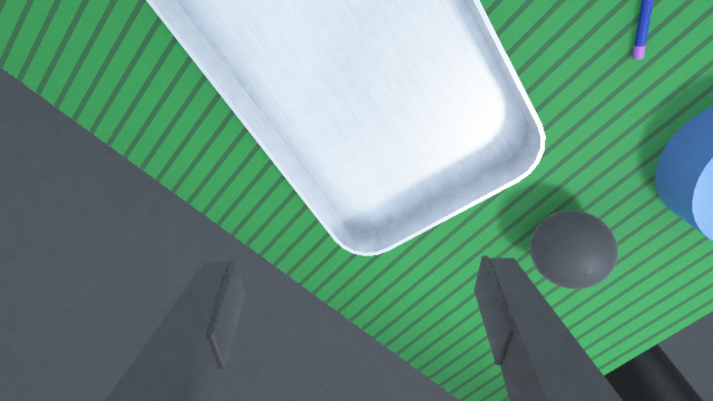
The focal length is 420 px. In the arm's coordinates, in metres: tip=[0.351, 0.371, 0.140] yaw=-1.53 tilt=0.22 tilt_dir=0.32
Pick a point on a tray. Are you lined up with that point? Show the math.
Tray: at (369, 105)
Where the gripper would land: (374, 106)
Offset right in the image ≈ -0.005 m
Offset up in the image ≈ 0.001 m
Image right, in the arm's axes = (cos(yaw), sin(yaw)) = (cos(-1.53), sin(-1.53)) = (0.041, -0.999)
Image up, in the arm's axes = (-sin(yaw), cos(yaw)) = (0.999, 0.041)
Move = offset right × image right + offset up × image up = -0.005 × (0.041, -0.999) + 0.001 × (0.999, 0.041) = (0.001, 0.005) m
New position = tip + move = (0.351, 0.371) + (0.001, 0.005) = (0.352, 0.376) m
Distance to move = √(0.001² + 0.005²) = 0.005 m
Lined up (within 0.02 m)? 0.005 < 0.02, so yes
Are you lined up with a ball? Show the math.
Ball: at (574, 250)
Where the gripper would land: (374, 106)
Offset right in the image ≈ 0.157 m
Offset up in the image ≈ -0.098 m
Image right, in the arm's axes = (cos(yaw), sin(yaw)) = (cos(-1.53), sin(-1.53)) = (0.041, -0.999)
Image up, in the arm's axes = (-sin(yaw), cos(yaw)) = (0.999, 0.041)
Move = offset right × image right + offset up × image up = 0.157 × (0.041, -0.999) + (-0.098) × (0.999, 0.041) = (-0.091, -0.161) m
New position = tip + move = (0.351, 0.371) + (-0.091, -0.161) = (0.260, 0.210) m
Distance to move = √((-0.091)² + (-0.161)²) = 0.185 m
Lined up (within 0.02 m)? 0.185 ≥ 0.02, so no
